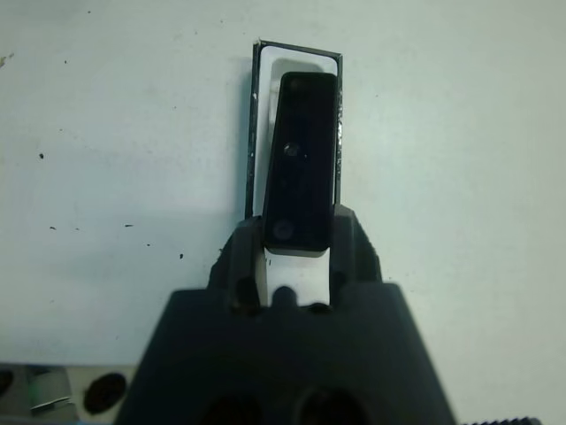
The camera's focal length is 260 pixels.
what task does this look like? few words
Putting a black block into, or taking it out of, a narrow frame

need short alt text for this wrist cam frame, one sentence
A gripper's jaws around a glossy black block above a narrow dark-edged frame on a white surface.

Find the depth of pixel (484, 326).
16 centimetres

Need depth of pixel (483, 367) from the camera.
16 centimetres

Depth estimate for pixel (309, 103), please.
12 centimetres

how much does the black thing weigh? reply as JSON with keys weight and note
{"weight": null, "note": "can't tell the weight from a photo"}

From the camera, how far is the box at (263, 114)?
13 centimetres

